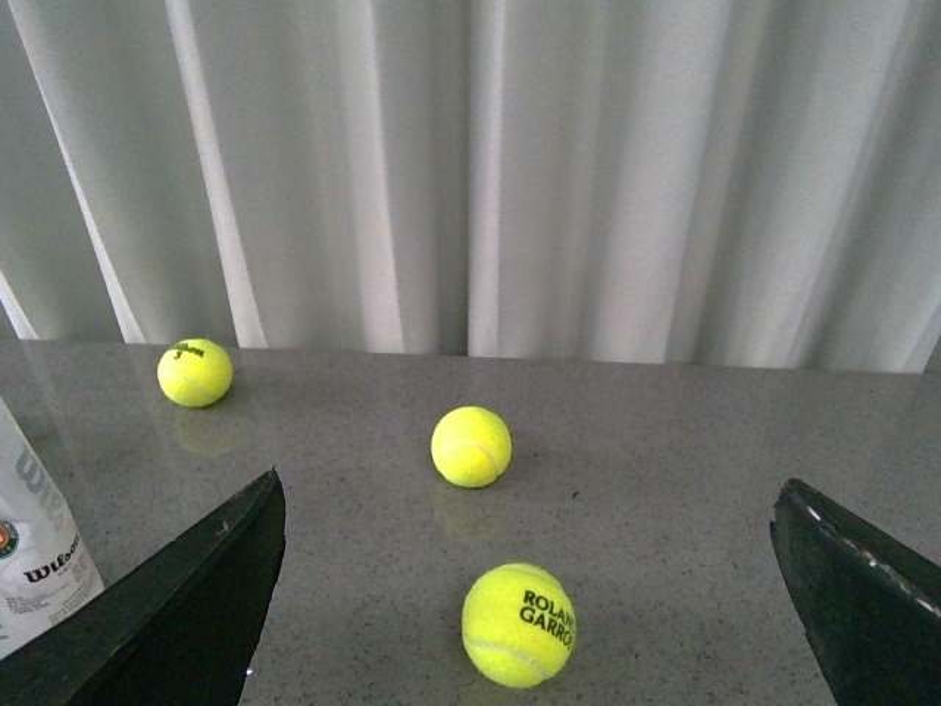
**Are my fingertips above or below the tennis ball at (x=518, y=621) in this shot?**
above

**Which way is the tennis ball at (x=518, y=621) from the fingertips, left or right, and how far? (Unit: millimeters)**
18mm right

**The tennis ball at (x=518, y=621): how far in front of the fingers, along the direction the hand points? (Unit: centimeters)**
13.5cm

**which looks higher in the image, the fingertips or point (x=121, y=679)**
the fingertips

